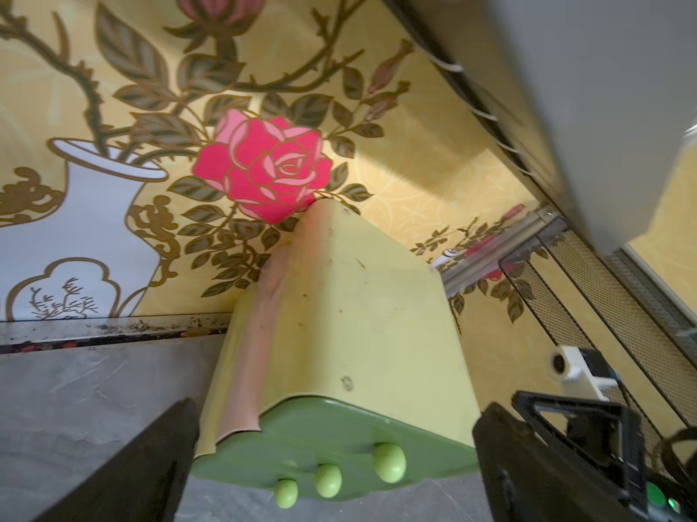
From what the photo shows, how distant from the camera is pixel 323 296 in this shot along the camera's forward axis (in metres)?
0.23

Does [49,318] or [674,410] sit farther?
[674,410]

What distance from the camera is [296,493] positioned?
0.30 meters

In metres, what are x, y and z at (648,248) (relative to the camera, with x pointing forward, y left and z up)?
(0.516, -0.498, 0.020)

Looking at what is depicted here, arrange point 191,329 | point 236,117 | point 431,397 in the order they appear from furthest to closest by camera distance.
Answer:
point 191,329, point 431,397, point 236,117

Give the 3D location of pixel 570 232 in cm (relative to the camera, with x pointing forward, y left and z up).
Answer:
(55.4, -40.1, 5.0)

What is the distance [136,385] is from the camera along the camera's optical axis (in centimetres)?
29.3

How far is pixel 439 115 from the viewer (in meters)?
0.28

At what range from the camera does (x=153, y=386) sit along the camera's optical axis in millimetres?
304

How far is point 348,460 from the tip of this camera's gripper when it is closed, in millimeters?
187

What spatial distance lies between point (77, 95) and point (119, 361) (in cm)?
25.0

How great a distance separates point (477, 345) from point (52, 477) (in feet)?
2.28

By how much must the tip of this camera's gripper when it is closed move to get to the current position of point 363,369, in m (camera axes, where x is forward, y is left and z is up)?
(0.113, -0.016, -0.024)

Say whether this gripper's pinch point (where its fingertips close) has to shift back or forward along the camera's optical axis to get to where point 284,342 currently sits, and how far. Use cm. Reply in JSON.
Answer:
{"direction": "forward", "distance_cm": 12.4}

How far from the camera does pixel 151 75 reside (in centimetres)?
16.0

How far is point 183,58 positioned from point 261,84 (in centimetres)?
4.7

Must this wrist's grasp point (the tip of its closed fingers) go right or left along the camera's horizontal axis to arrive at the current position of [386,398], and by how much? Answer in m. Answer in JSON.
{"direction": "right", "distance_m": 0.031}

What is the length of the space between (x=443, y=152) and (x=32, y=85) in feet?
1.09

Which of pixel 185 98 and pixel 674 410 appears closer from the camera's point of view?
pixel 185 98

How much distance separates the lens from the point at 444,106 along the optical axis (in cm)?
27.7

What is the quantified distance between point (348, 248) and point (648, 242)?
1.816 feet

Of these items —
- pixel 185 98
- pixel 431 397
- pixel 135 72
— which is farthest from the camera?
pixel 431 397

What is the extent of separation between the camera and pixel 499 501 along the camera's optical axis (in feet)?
0.28

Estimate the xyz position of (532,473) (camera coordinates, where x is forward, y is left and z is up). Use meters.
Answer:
(0.074, -0.044, -0.048)

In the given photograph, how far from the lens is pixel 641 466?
200 millimetres

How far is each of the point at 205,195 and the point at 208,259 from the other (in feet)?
0.30

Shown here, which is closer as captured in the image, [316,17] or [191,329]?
[316,17]
